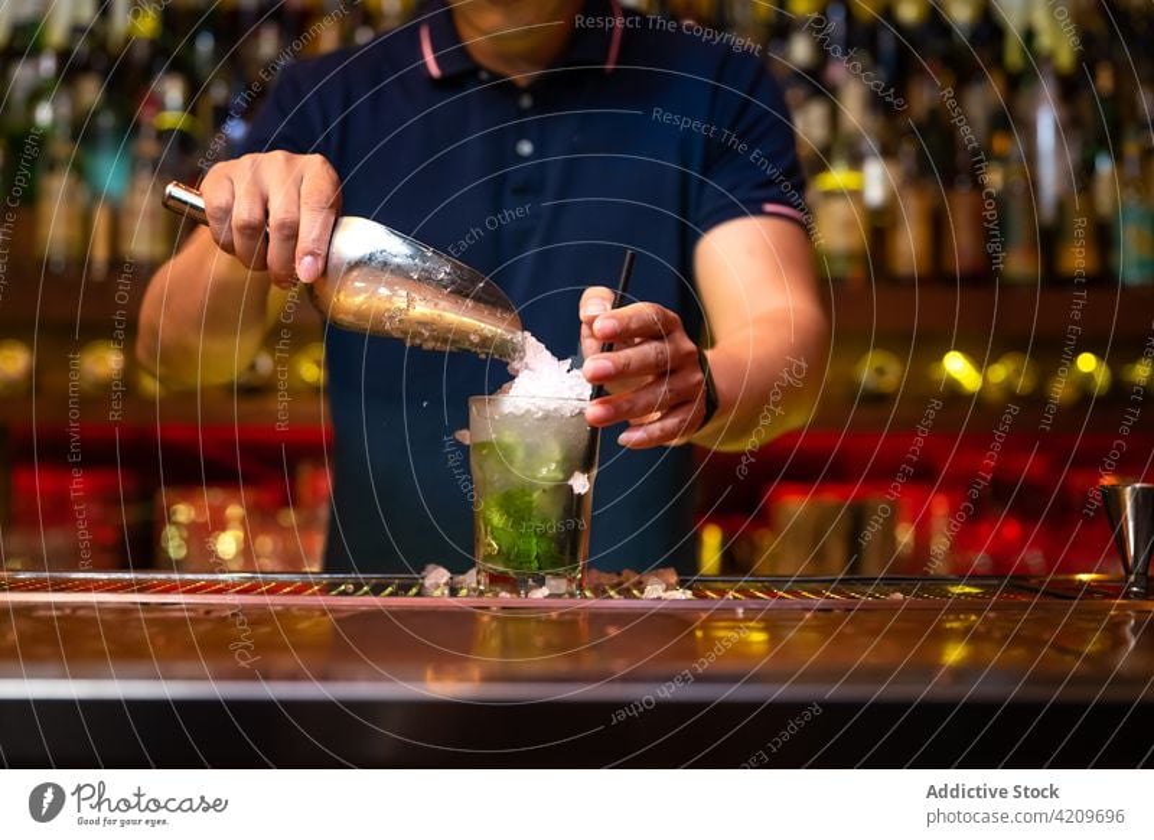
[request] What's the minimum gripper opening that fits around the liquor bottle at (103, 171), in meters?
[reply] About 0.06 m.
[request] Who's closer to the camera, the stainless steel object at (400, 289) or the liquor bottle at (103, 171)?
[reply] The stainless steel object is the nearer one.
[request] Depth to the black drink straw at (606, 347), please. In meters, please.
[reply] About 1.30 m.
